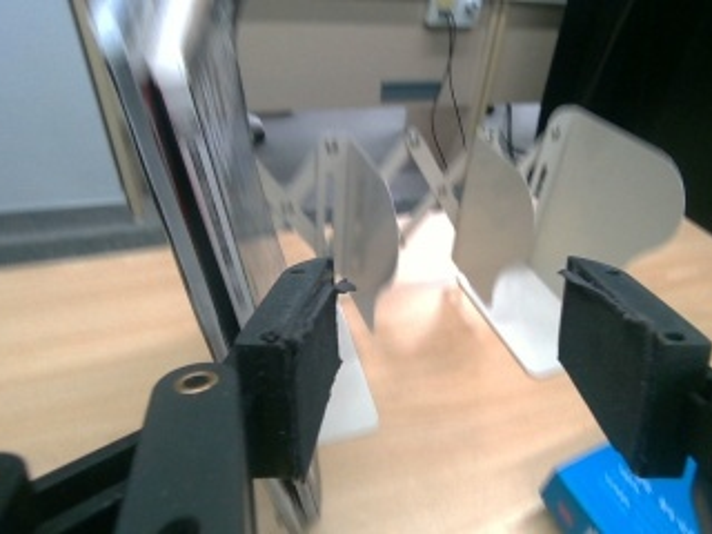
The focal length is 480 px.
How far into the scene is the spot at (635,448), counting from the camera?
A: 71 mm
B: 30 mm
C: 46 mm
Answer: A
How far into the scene is the spot at (499,248), counting from the camera?
A: 388 mm
B: 638 mm
Answer: A
How far into the scene is the spot at (25,181), counting from the camera?
A: 956 mm
B: 1441 mm
Answer: B
How far into the scene is the spot at (564,212), counting from the camera?
A: 902 mm
B: 212 mm
C: 438 mm
Answer: C
How far into the scene is the spot at (597,150), counting from the camera?
A: 241 mm
B: 386 mm
C: 151 mm
D: 618 mm
Answer: B
How far into the scene is the spot at (45,370), counting from the camera?
A: 60 mm
B: 372 mm
C: 110 mm
D: 202 mm
Answer: B
Estimate the true distance between the spot at (45,370) and the spot at (635,448).
A: 405 mm
B: 107 mm
C: 208 mm
Answer: A
